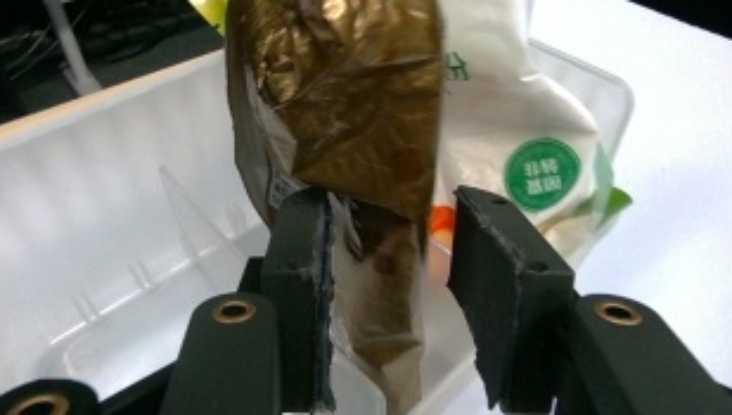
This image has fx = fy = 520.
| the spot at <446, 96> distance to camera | 165 mm |
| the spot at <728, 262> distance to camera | 257 mm |
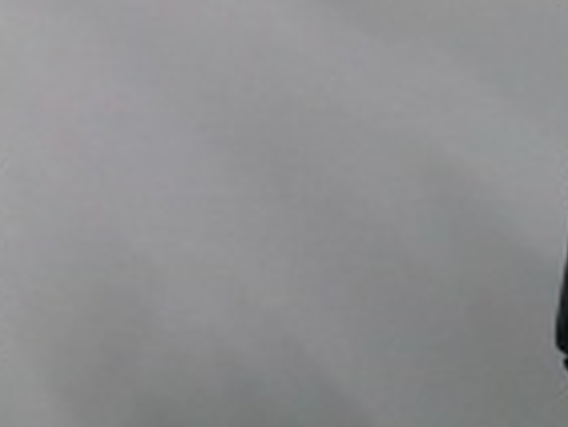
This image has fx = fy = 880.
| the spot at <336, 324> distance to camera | 151 mm |
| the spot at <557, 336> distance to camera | 108 mm |
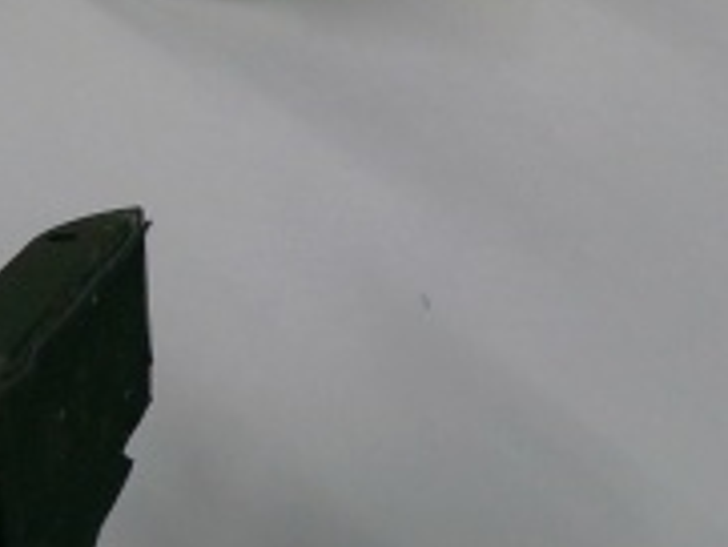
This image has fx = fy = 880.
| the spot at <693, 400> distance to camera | 204 mm |
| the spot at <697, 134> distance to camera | 277 mm |
